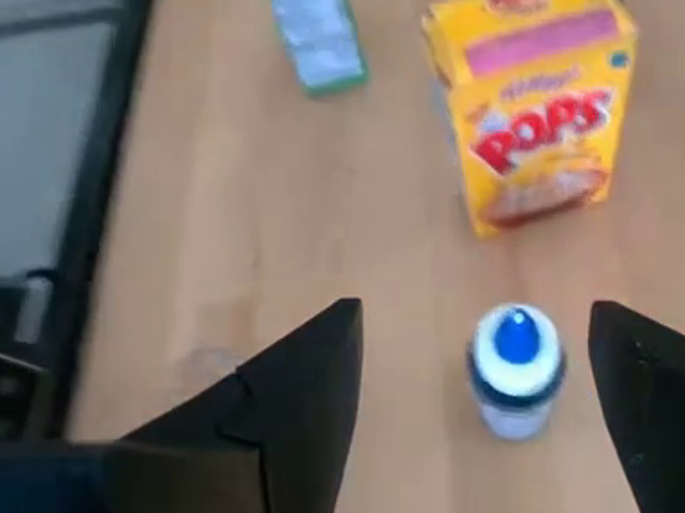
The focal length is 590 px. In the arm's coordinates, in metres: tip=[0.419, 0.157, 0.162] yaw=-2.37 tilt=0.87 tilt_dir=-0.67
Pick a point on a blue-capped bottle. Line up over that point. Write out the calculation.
Blue-capped bottle: pixel (515, 359)
Going straight down, the gripper lands at: (508, 455)
Gap right in the image ≈ 0.005 m
Gap up in the image ≈ 0.016 m
Image right, in the arm's axes = (cos(yaw), sin(yaw)) = (cos(-2.37), sin(-2.37)) = (-0.717, -0.697)
Image up, in the arm's axes = (-sin(yaw), cos(yaw)) = (0.697, -0.717)
Move = gap right × image right + gap up × image up = 0.005 × (-0.717, -0.697) + 0.016 × (0.697, -0.717) = (0.008, -0.015) m
New position = tip + move = (0.419, 0.157) + (0.008, -0.015) = (0.427, 0.142) m
Length of the move = √(0.008² + (-0.015)²) = 0.017 m
Lined up to begin with (within 0.02 m)? 0.017 < 0.02, so yes
